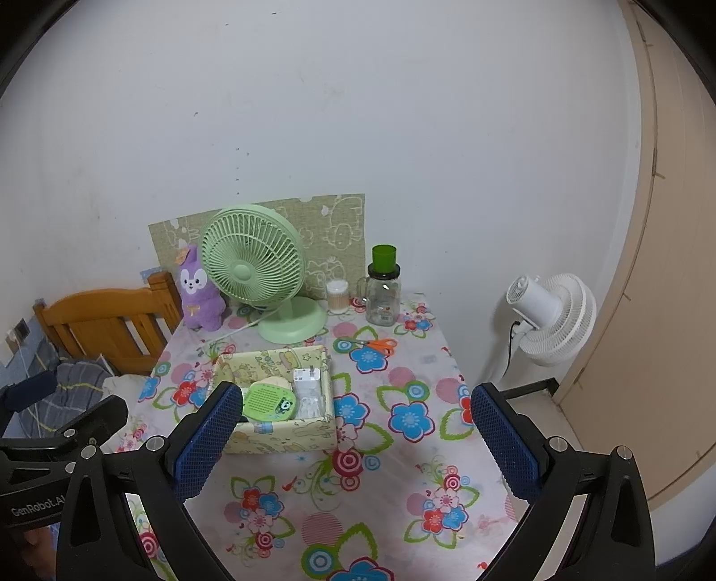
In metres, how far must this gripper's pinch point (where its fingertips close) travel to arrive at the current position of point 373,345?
0.48

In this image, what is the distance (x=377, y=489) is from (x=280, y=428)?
17.1 centimetres

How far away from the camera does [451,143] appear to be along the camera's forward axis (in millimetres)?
549

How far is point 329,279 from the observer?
0.74 metres

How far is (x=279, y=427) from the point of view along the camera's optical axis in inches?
13.30

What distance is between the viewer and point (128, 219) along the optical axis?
55.5 cm

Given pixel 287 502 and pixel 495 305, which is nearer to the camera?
pixel 287 502

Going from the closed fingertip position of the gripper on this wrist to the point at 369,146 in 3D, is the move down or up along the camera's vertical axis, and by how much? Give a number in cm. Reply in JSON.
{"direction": "up", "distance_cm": 39.7}

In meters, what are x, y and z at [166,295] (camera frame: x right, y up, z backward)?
(-0.547, 0.031, -0.659)

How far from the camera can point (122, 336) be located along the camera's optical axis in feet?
2.42

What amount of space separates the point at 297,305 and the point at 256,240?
0.29 metres

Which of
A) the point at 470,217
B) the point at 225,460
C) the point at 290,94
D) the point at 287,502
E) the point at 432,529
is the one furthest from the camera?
the point at 470,217

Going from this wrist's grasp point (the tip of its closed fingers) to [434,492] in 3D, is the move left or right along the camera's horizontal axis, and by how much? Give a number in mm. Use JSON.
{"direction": "right", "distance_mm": 115}

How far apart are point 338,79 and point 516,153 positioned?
48.4 cm

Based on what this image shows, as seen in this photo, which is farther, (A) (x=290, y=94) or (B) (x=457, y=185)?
(B) (x=457, y=185)

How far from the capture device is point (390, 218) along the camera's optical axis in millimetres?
657

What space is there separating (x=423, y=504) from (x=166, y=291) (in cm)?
79.6

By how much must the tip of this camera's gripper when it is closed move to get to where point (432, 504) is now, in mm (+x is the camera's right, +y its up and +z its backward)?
(109, -252, -182)

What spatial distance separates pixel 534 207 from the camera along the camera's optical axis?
649mm

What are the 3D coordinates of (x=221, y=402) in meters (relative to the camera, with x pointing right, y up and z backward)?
(-0.050, -0.036, -0.088)

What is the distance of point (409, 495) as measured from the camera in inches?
12.91

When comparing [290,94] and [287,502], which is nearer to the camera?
[287,502]

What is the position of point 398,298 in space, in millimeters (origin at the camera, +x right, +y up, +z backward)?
(97, 16, -622)

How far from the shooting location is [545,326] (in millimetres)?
646

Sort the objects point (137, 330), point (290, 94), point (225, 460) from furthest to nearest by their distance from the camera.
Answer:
point (137, 330)
point (290, 94)
point (225, 460)

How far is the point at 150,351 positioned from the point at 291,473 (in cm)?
78.3

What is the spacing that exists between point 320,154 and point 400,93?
23.8cm
